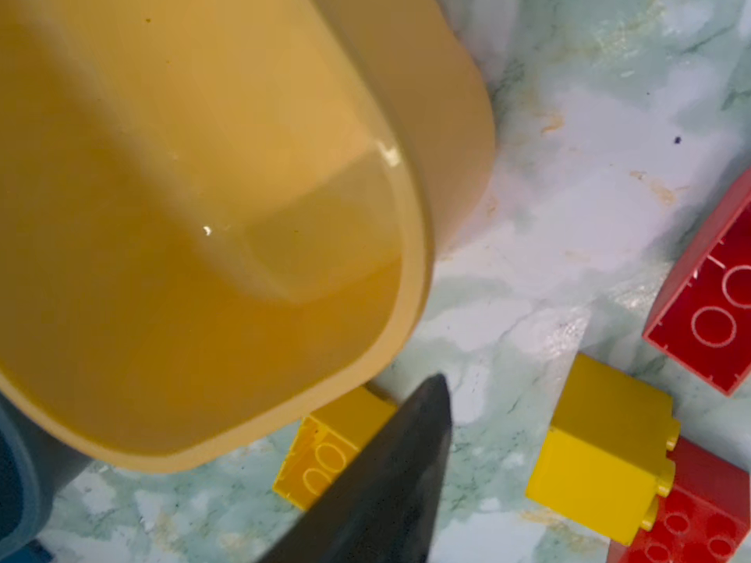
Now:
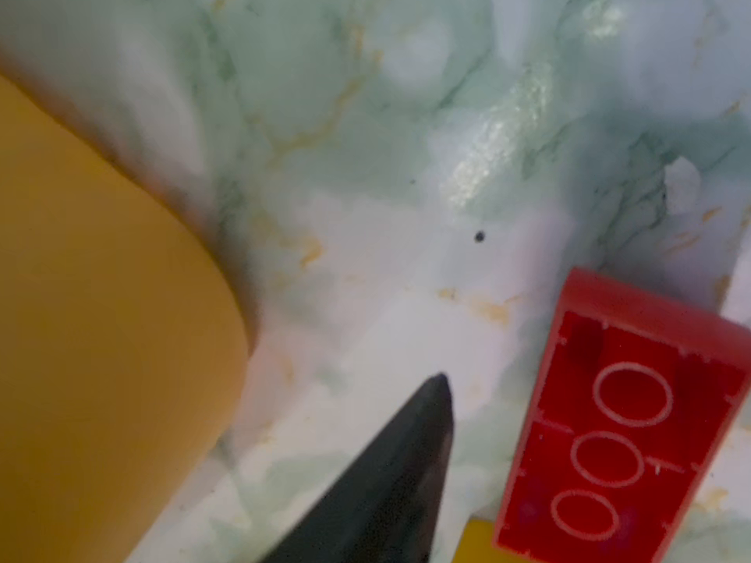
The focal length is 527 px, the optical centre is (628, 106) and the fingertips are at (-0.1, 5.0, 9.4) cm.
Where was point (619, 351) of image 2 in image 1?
out of view
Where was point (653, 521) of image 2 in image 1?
out of view
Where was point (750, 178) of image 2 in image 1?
out of view
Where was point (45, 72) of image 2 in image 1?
out of view
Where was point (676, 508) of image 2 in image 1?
out of view
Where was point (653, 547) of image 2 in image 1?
out of view
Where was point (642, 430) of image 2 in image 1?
out of view
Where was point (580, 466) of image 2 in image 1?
[725, 289]
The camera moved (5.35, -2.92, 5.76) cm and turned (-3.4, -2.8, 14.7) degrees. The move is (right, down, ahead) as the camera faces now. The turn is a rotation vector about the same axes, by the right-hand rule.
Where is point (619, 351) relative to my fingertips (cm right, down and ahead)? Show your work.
In image 1: out of view, so can't triangulate
Depth by eye ≈ 8.4 cm
Right of the camera ≈ -0.2 cm
Down from the camera ≈ 3.7 cm
Offset = (right, down, depth) - fingertips = (-0.2, 3.7, 8.4) - (-0.1, 5.0, 9.4) = (-0.1, -1.3, -1.0) cm
Between the fingers? maybe
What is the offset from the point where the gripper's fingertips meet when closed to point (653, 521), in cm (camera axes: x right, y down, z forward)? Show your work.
In image 1: out of view, so can't triangulate
Depth by eye ≈ 9.7 cm
Right of the camera ≈ 0.4 cm
Down from the camera ≈ 7.2 cm
Offset = (right, down, depth) - fingertips = (0.4, 7.2, 9.7) - (-0.1, 5.0, 9.4) = (0.5, 2.2, 0.3) cm
Between the fingers? no
